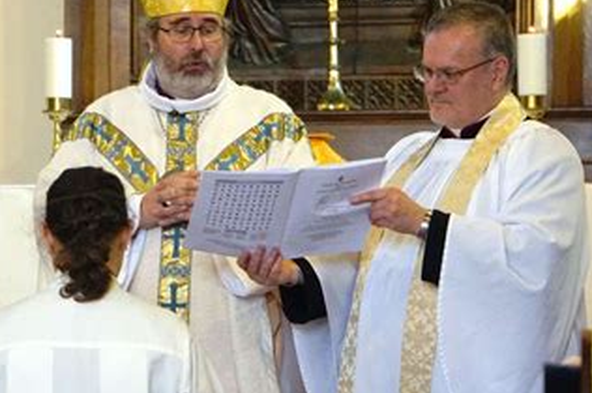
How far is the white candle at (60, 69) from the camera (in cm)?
573.4
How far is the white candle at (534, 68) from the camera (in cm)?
567.2
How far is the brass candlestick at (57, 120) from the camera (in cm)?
566.4
